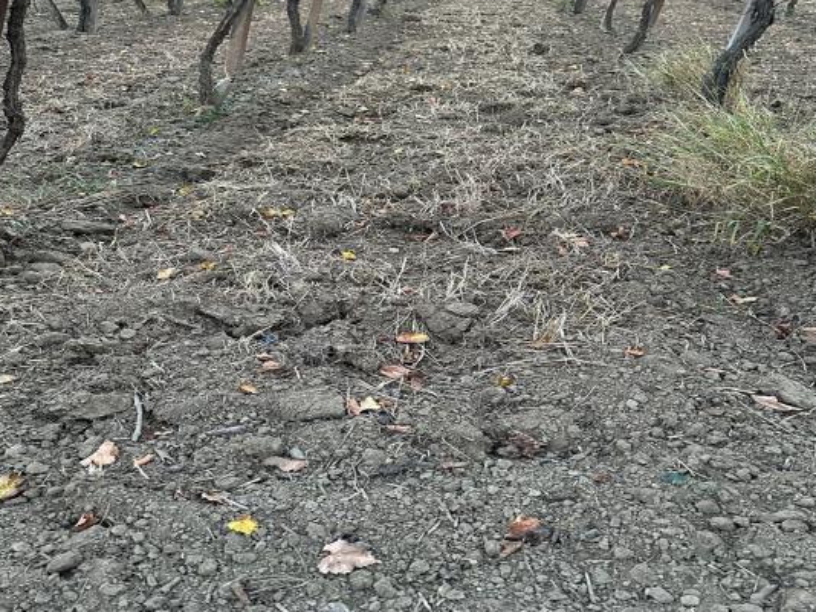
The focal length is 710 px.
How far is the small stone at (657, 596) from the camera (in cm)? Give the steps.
Endpoints: (646, 588), (671, 603)
Physical size: about 7.3 cm
Size in pixels = sqrt((671 - 646)^2 + (603 - 588)^2) = 29 px
Distance = focal length * physical size / size in pixels = 710 * 7.3 / 29 = 178.7 cm
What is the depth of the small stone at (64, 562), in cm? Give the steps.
Endpoints: (45, 568), (82, 558)
Physical size: about 9.4 cm
Size in pixels = sqrt((82 - 45)^2 + (568 - 558)^2) = 38 px
Distance = focal length * physical size / size in pixels = 710 * 9.4 / 38 = 175.6 cm
